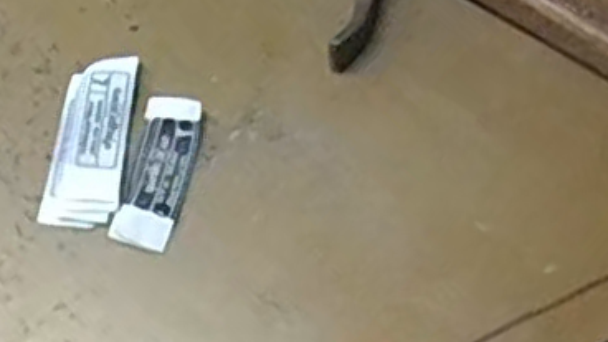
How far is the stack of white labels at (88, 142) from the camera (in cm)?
37.2
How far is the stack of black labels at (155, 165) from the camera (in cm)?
36.4
